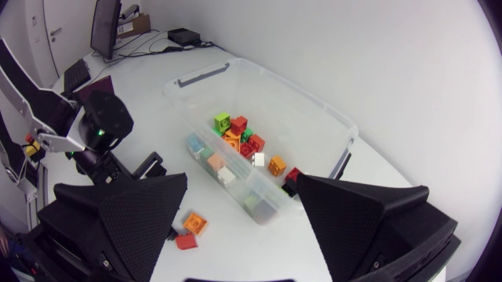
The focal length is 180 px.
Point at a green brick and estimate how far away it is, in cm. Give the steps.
Location: (222, 118)
Opposite edges: (222, 112), (222, 132)
Size in the image = 132 − 112 = 20 px
Physical size ≈ 4.6 cm
Depth = focal length × physical size ÷ size in the image = 180 × 4.6 ÷ 20 = 41.4 cm
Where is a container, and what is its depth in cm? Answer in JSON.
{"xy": [307, 132], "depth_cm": 31.1}
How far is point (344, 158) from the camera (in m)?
0.21
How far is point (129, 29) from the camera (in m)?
1.51
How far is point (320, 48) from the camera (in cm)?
48.9
